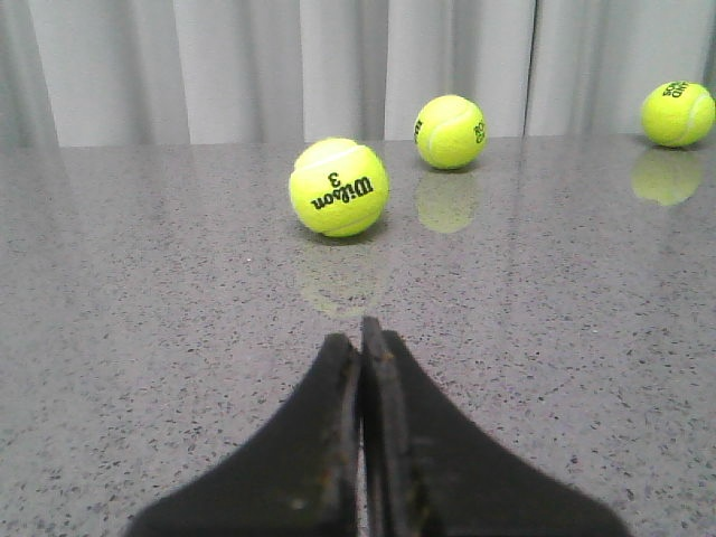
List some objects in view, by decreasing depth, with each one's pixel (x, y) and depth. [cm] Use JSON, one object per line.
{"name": "yellow tennis ball", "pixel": [680, 113], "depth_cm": 54.7}
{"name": "yellow tennis ball", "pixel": [450, 130], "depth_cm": 50.3}
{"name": "yellow tennis ball", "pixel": [338, 187], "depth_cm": 36.6}

